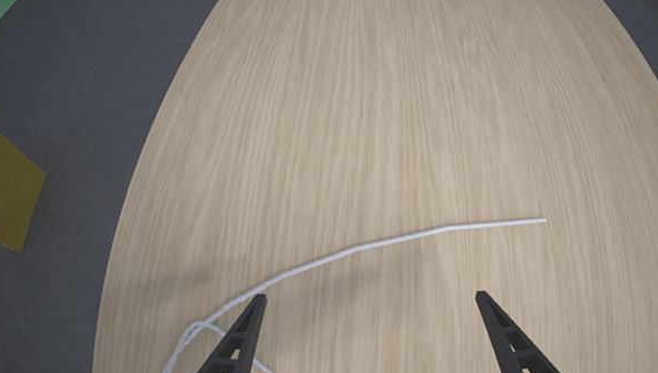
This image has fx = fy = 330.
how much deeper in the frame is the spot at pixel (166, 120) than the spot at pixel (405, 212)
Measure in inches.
Around 1.3 in, I think.
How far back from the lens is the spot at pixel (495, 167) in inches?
8.1 in, roughly.
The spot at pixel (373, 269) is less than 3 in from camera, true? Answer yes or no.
no
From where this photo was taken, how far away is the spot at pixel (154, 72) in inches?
Estimated at 58.7 in.
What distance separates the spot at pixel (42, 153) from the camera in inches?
Somewhere near 50.6 in.
